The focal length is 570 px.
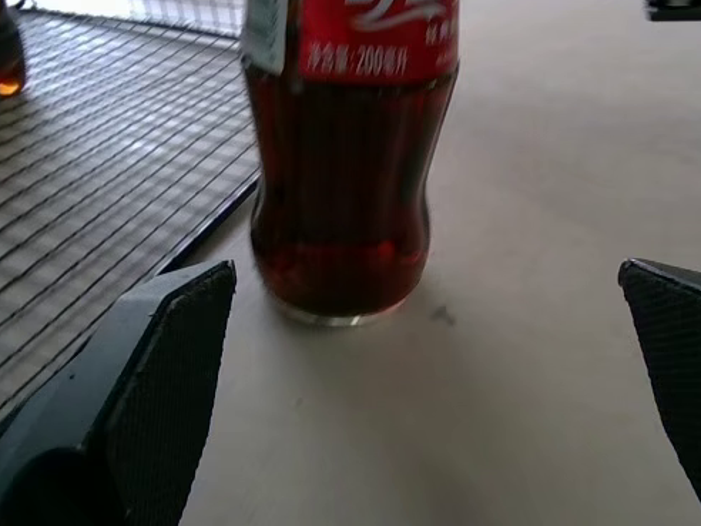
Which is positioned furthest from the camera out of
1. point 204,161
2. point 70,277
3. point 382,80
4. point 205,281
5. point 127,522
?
point 204,161

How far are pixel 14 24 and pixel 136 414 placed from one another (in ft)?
0.893

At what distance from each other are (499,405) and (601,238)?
92mm

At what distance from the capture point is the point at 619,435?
0.139 metres

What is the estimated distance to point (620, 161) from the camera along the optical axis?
0.826 feet

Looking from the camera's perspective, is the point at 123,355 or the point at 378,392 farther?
the point at 378,392

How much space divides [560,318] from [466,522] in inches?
2.98

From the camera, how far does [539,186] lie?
232 mm

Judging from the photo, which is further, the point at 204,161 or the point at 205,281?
the point at 204,161

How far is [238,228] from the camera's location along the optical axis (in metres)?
0.201

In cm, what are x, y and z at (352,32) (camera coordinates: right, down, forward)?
(0.1, -5.2, 12.2)

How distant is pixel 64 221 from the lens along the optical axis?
0.199 meters

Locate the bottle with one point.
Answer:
(348,109)

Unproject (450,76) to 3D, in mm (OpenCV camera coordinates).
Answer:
(26, -48, 142)

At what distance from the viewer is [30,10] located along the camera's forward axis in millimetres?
379

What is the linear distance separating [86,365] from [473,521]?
93 mm

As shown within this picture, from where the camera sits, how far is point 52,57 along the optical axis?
31.8 cm

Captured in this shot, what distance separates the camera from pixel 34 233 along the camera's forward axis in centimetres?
19.3
